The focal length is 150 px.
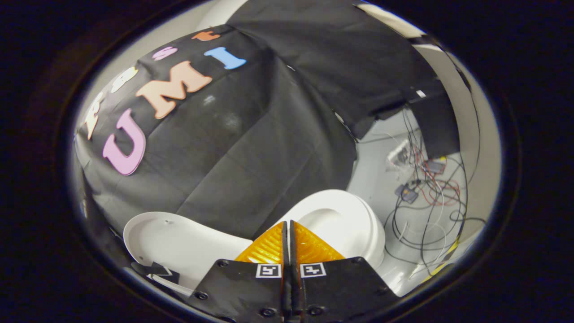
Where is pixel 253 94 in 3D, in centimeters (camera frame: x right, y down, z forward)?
(-18.6, -41.7, 63.1)

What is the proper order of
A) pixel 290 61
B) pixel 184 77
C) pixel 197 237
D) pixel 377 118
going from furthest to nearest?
pixel 377 118, pixel 290 61, pixel 184 77, pixel 197 237

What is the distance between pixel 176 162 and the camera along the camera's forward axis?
46.6cm

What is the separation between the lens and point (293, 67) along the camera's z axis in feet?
2.51

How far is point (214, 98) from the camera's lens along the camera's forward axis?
0.53 meters

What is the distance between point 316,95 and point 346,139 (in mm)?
397

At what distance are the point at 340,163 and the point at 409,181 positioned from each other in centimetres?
45.9

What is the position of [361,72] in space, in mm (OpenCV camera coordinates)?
(449, -689, 655)

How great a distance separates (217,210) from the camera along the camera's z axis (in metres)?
0.54

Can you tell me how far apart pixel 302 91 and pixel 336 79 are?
0.27m

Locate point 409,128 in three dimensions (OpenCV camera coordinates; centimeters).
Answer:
(72.3, -27.1, 64.3)

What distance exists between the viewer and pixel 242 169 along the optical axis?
612 millimetres

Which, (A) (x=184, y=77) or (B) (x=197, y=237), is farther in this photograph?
(A) (x=184, y=77)

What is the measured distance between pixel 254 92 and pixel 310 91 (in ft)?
1.21

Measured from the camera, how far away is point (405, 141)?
1.863ft

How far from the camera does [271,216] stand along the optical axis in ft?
2.17

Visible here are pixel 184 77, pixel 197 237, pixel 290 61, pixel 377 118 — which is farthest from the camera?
pixel 377 118

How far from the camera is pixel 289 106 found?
74.1 centimetres

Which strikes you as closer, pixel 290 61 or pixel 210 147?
pixel 210 147

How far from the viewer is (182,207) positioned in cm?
46.6

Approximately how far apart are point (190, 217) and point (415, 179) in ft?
3.20

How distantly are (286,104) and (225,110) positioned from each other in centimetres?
33.2

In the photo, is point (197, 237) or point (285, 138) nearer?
point (197, 237)
